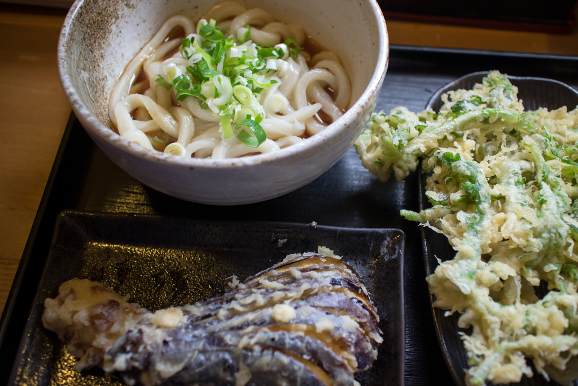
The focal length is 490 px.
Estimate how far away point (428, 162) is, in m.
0.248
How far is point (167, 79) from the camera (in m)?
0.247
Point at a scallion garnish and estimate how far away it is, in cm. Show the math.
Pixel: (228, 77)
Edge pixels: (182, 39), (266, 137)
Size in the image = √((266 − 182)² + (137 − 39)²) = 129 px
True size ≈ 6.3 cm
Depth = focal length × true size ÷ size in the image = 490 × 6.3 ÷ 129 = 23.9 cm
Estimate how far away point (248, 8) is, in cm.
28.0
